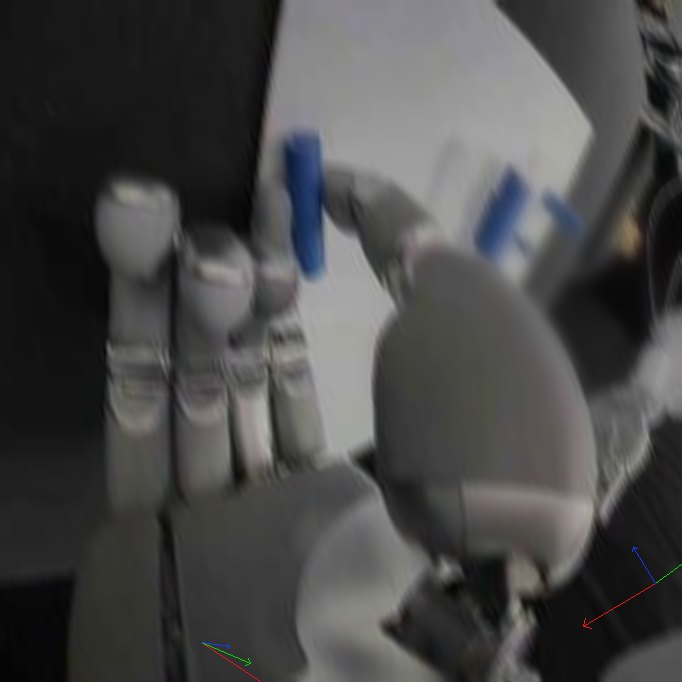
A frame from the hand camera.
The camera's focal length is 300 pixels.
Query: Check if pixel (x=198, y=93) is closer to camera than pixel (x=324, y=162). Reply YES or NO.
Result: YES
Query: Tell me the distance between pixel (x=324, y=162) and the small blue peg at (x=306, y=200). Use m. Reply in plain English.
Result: Close to 0.018 m.
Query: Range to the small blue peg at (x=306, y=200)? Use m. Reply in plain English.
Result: Roughly 0.115 m.
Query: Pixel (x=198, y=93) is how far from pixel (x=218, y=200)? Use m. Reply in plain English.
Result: Roughly 0.037 m in a straight line.
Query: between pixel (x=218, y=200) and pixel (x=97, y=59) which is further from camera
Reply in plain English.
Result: I think pixel (x=218, y=200).
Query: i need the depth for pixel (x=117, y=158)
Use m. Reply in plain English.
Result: The depth is 0.079 m.
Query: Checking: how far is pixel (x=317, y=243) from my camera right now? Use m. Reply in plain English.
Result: 0.129 m from the camera.
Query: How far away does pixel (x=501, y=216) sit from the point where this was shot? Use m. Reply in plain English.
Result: Depth: 0.176 m.
